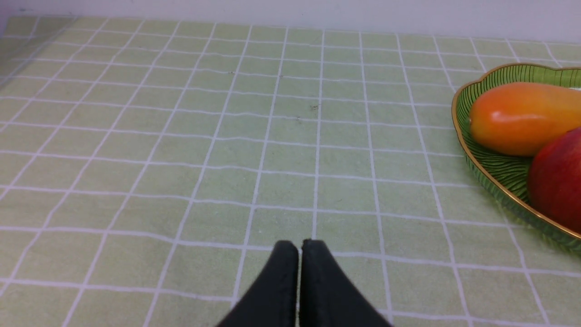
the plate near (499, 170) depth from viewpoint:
348 mm
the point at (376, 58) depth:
498 mm
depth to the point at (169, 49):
500 mm
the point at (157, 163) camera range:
351 mm
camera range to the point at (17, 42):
500 mm
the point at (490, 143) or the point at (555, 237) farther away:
the point at (490, 143)
